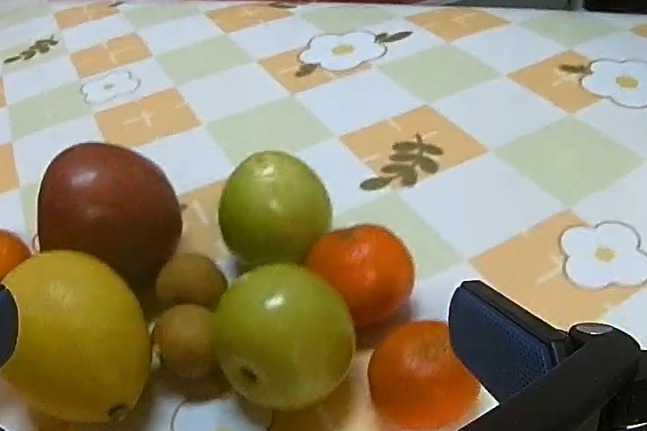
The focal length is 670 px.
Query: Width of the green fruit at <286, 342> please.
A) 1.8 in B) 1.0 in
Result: A
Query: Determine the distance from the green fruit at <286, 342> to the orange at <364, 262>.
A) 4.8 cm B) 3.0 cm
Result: A
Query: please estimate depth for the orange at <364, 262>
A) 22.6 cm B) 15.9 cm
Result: A
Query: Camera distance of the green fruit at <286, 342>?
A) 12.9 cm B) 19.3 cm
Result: B
